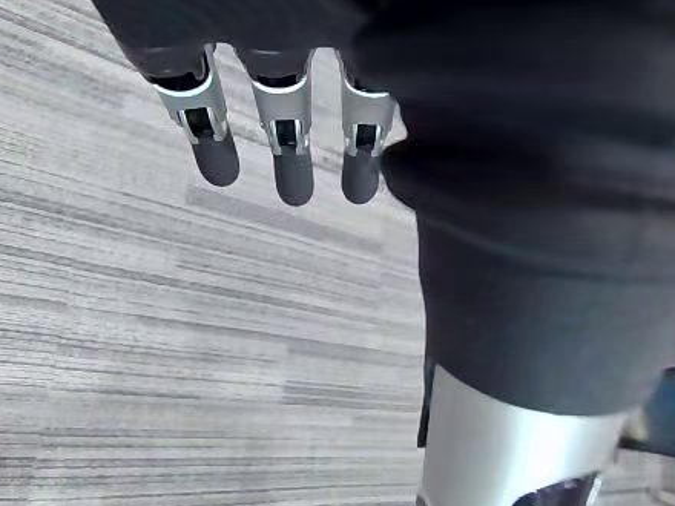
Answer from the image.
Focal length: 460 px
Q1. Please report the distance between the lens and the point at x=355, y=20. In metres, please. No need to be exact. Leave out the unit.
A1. 0.06

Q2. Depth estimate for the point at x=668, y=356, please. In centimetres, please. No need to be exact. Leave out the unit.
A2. 6

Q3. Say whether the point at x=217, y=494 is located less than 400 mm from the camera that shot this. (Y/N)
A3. N

